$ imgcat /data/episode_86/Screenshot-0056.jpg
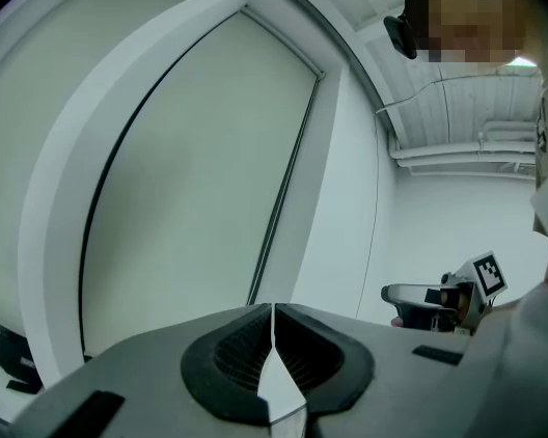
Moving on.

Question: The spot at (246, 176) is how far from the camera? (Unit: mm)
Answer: approximately 748 mm

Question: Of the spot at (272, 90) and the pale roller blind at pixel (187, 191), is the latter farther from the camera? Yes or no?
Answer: no

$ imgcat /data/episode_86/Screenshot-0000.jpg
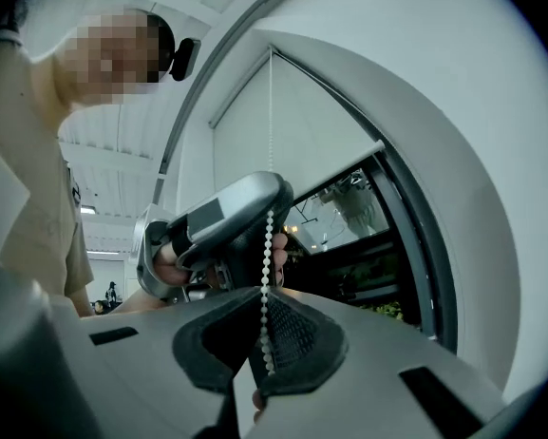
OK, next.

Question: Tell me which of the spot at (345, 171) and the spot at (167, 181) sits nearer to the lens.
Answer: the spot at (345, 171)

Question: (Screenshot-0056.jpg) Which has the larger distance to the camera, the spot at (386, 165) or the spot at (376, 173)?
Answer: the spot at (386, 165)

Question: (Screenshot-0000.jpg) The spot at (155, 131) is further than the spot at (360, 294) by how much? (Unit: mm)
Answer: approximately 476 mm

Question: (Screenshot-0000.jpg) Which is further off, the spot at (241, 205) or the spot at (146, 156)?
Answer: the spot at (146, 156)

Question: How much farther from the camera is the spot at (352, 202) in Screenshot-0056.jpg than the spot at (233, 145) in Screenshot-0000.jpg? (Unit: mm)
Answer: 124 mm

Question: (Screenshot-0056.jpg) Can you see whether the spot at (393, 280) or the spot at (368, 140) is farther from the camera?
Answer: the spot at (393, 280)

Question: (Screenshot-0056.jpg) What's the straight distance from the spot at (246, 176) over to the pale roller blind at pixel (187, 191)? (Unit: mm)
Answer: approximately 284 mm

